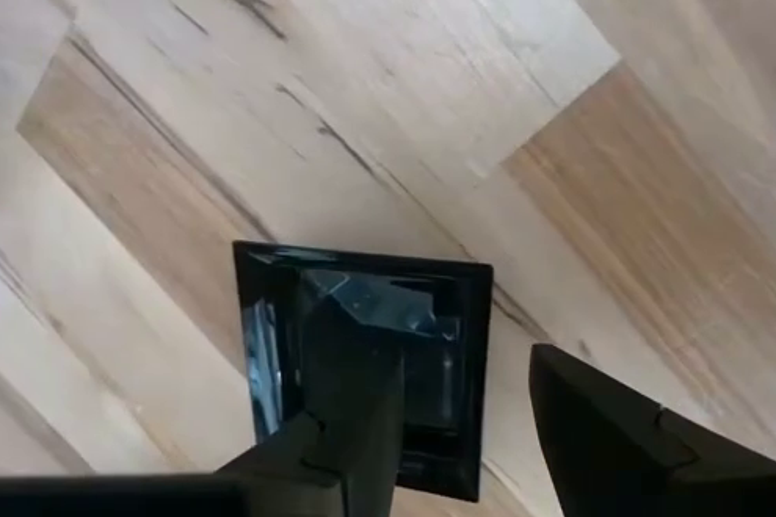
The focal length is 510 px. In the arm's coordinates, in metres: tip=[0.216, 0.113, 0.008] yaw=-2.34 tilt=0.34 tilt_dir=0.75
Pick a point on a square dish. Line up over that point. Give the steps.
Square dish: pixel (447, 300)
Where the gripper would land: (493, 325)
Offset right in the image ~ -0.012 m
Offset up in the image ~ 0.005 m
Image right, in the arm's axes = (cos(yaw), sin(yaw)) = (cos(-2.34), sin(-2.34)) = (-0.696, -0.718)
Image up, in the arm's axes = (-sin(yaw), cos(yaw)) = (0.718, -0.696)
Move = offset right * image right + offset up * image up = -0.012 * (-0.696, -0.718) + 0.005 * (0.718, -0.696) = (0.012, 0.005) m
Goal = tip + move = (0.216, 0.113) + (0.012, 0.005) = (0.228, 0.118) m
Distance to move = sqrt(0.012**2 + 0.005**2) = 0.013 m
Lined up to begin with (within 0.02 m)? 0.013 < 0.02, so yes
